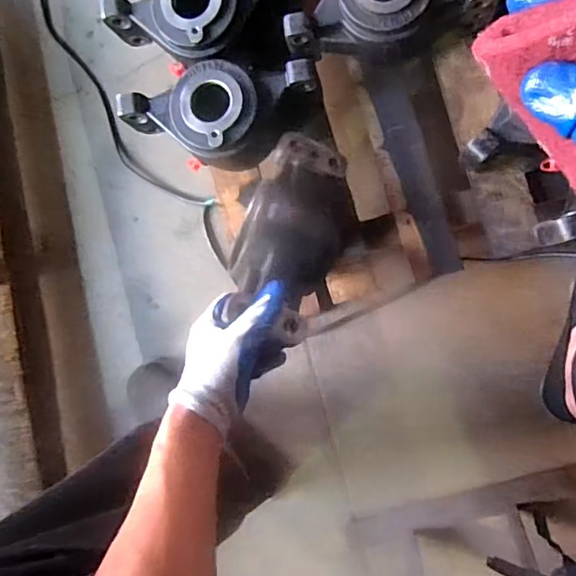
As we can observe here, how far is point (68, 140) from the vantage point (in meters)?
0.84

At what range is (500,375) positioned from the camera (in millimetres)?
725

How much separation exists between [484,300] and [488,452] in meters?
0.20

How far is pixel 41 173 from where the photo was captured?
84.3 centimetres

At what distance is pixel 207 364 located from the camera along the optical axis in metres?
0.49

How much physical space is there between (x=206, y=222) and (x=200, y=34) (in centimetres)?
28.3

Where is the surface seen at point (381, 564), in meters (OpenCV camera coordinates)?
(0.126, 0.362, 0.728)

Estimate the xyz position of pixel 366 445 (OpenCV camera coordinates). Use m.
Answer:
(0.111, 0.215, 0.752)

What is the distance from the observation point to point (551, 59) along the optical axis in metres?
0.20

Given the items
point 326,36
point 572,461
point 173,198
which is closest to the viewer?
point 326,36

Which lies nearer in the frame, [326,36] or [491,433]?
[326,36]

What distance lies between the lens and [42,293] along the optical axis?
83.9 cm

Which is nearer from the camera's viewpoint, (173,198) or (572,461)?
(572,461)

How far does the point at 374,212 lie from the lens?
740 millimetres

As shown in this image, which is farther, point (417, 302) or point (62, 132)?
point (62, 132)

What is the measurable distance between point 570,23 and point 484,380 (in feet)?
2.01

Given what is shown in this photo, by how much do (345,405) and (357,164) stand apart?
33.8 centimetres

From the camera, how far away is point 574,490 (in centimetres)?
67.5

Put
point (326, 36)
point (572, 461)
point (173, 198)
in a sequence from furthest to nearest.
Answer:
point (173, 198), point (572, 461), point (326, 36)

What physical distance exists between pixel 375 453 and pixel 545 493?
0.730 ft

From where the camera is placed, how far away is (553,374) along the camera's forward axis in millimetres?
683

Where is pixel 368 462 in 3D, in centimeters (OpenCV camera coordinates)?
(11.3, 23.8, 75.0)

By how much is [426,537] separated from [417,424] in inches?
5.54
